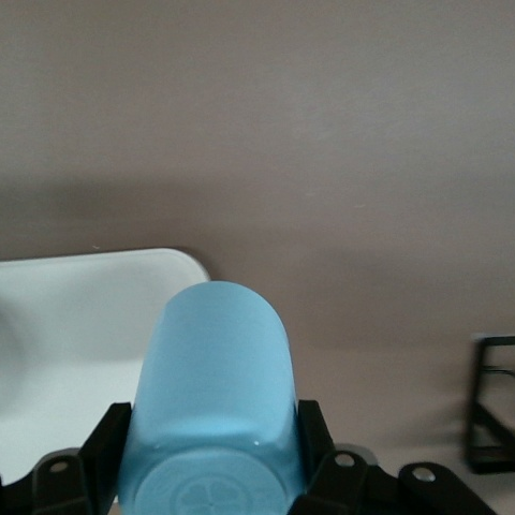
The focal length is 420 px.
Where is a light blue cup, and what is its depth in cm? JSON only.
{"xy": [212, 450], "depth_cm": 11.4}
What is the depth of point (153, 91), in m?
0.282
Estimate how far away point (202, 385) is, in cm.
13.1
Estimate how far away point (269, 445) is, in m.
0.118
